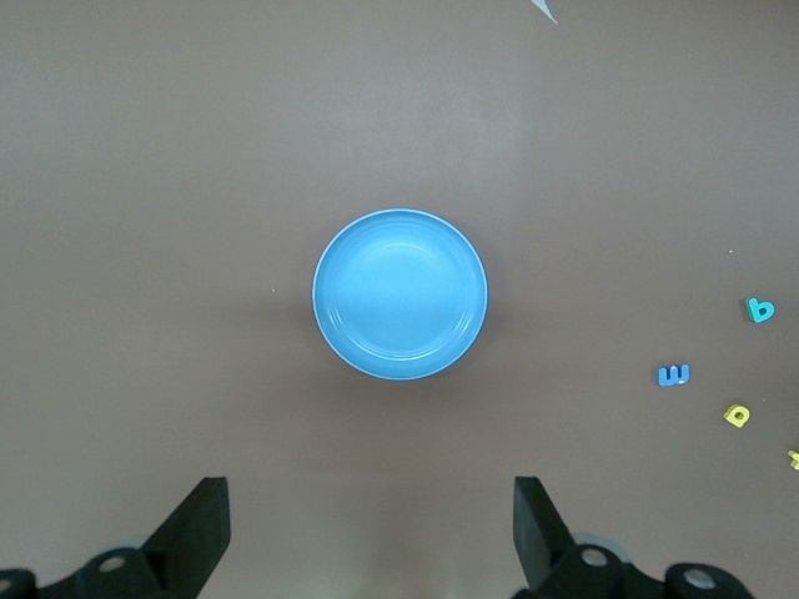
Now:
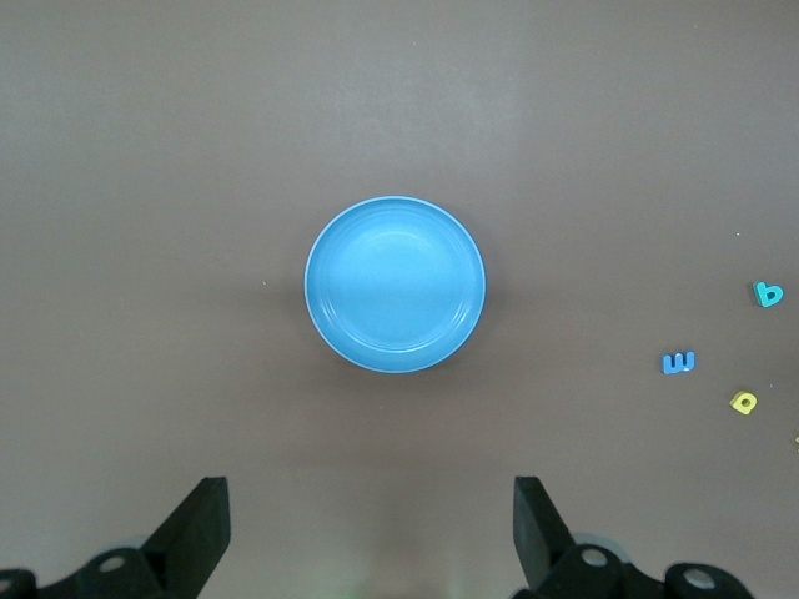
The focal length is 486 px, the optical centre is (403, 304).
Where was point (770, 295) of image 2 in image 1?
[762, 311]
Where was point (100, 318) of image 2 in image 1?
[112, 322]
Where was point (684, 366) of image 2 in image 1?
[679, 378]
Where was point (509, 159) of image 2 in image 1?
[512, 175]
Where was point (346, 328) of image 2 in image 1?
[352, 336]
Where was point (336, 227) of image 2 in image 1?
[345, 238]
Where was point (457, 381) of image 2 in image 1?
[458, 389]
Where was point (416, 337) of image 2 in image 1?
[419, 346]
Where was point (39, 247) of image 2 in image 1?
[56, 252]
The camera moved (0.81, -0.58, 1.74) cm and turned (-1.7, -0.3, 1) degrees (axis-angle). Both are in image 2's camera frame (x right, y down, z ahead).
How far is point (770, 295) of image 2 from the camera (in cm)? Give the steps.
Same point in image 1: (762, 311)
Lens distortion: small
Corrected for the turn = (762, 311) rotated by (1.7, 0.3, -1) degrees = (766, 290)
Disparity in y = 290 - 295 = -5 px, too small to triangulate
Estimated depth ≈ 55.6 cm
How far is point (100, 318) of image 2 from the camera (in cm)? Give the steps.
Same point in image 1: (112, 322)
Lens distortion: small
Corrected for the turn = (112, 322) rotated by (1.7, 0.3, -1) degrees = (116, 313)
Disparity in x = 116 - 100 = 16 px
Pixels from centre = 116 - 403 = -287 px
Depth = (focal length · move right - pixels from centre · move ahead) / disparity = (486 · 0.81 - (-287) · 1.74) / 16 = (393.66 - (-499.38)) / 16 = 893.04 / 16 = 55.8 cm
